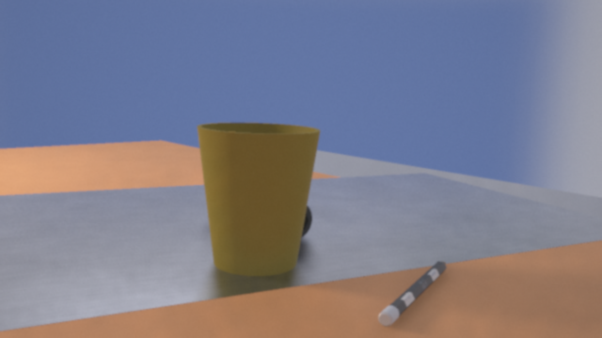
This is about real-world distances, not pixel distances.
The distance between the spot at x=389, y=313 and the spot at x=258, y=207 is 11cm.
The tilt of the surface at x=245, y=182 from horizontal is 83°.
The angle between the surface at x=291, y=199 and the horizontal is 82°.
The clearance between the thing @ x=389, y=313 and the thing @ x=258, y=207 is 9cm.
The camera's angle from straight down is 81°.
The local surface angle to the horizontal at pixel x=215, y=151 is 82°.
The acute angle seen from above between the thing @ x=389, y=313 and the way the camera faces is 29°.
